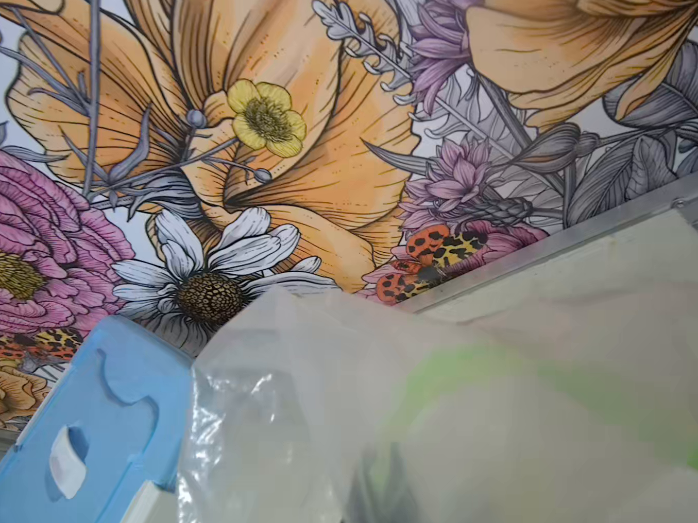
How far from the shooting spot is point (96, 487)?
0.998 ft

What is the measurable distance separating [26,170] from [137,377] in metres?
0.203

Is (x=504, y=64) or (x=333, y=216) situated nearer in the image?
(x=504, y=64)

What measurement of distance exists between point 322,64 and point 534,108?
0.183 metres

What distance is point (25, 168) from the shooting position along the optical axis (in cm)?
34.4

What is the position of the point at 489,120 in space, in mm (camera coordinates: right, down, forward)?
(126, -116, 299)

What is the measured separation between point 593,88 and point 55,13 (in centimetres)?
40.1

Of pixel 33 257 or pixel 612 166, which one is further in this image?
pixel 33 257

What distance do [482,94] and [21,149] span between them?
0.398 metres

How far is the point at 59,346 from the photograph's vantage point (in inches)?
21.68

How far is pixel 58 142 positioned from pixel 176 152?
3.72 inches

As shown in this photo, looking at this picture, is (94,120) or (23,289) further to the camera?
(23,289)

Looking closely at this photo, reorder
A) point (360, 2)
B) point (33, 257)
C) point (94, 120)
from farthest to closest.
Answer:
point (33, 257), point (94, 120), point (360, 2)

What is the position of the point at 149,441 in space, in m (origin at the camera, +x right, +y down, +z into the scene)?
(-0.158, 0.135, 0.290)

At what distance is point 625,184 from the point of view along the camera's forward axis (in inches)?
13.27

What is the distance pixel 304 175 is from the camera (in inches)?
13.55

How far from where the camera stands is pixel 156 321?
51.4cm

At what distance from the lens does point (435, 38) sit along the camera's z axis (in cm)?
25.5

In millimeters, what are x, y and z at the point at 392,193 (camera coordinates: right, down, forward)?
(46, -65, 356)

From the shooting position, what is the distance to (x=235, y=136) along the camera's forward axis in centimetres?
31.5

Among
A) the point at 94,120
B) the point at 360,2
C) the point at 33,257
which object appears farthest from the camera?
the point at 33,257

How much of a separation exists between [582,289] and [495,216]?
11.1 centimetres

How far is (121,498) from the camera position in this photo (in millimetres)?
275
